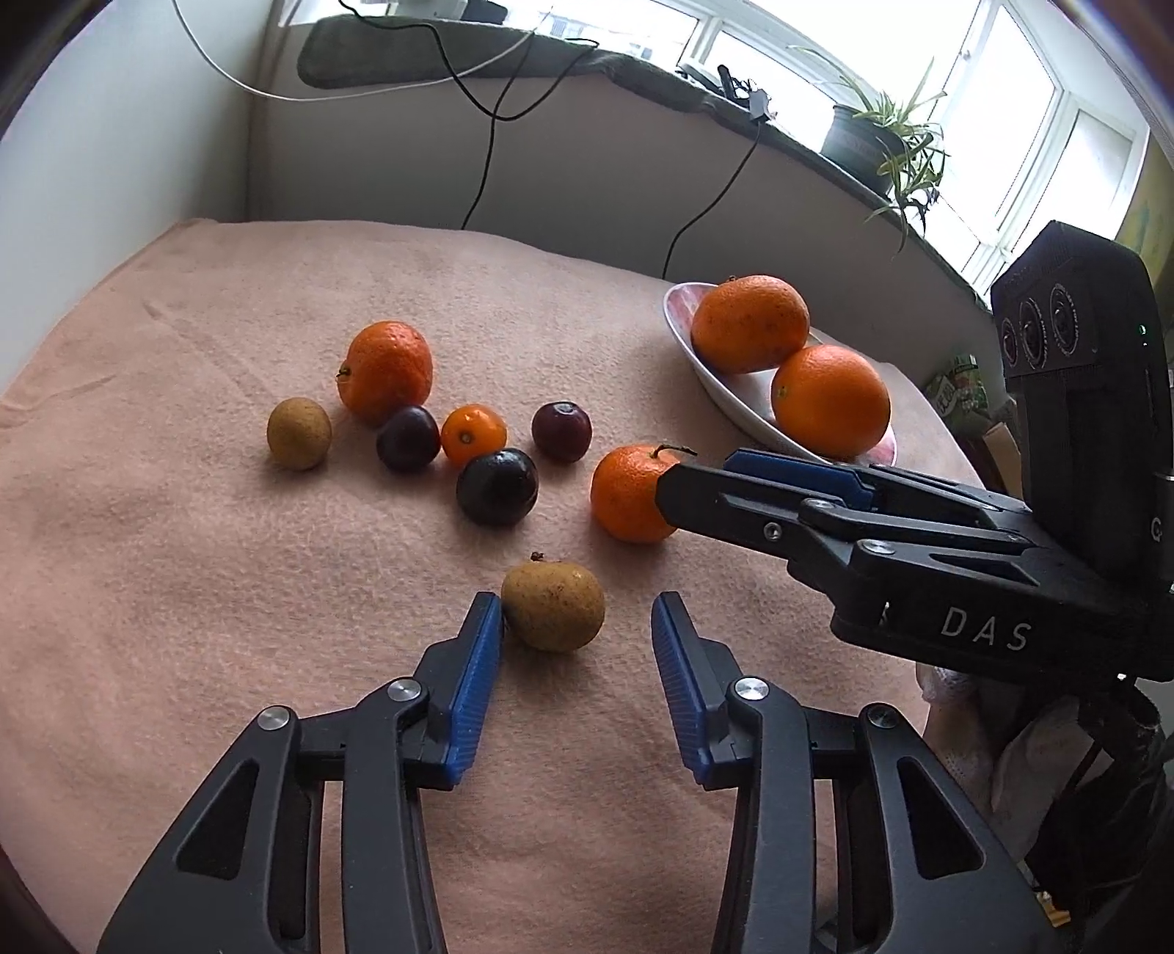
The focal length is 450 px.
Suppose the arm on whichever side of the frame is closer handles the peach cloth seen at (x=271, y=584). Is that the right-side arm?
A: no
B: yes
A
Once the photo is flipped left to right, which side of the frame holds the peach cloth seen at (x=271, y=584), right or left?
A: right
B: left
A
